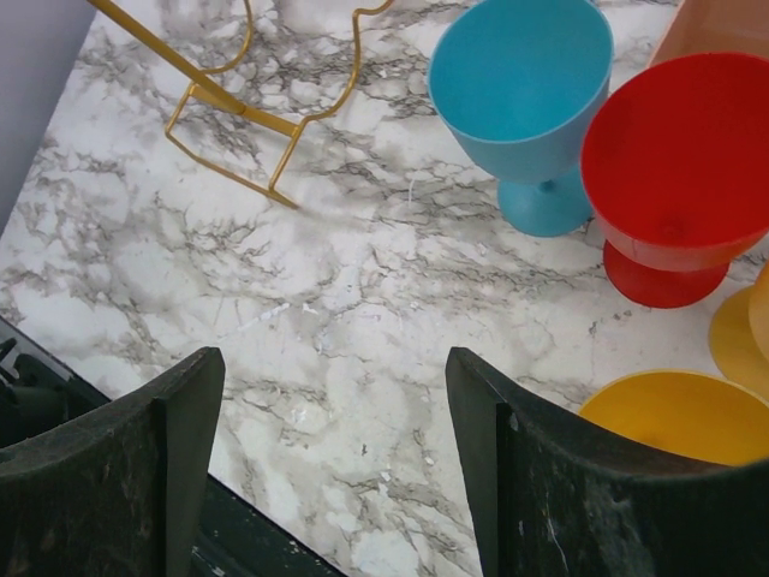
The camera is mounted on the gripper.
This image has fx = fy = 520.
**Question:** A point further along the ray from the blue cup at (x=523, y=54) past the red cup at (x=703, y=149) lies on which side of the red cup at (x=703, y=149), right or left?
**Answer:** right

**Question:** If the robot grabbed at the view's centre and missed the red cup at (x=703, y=149), which way should the next attempt move, right or left?
**Answer:** right

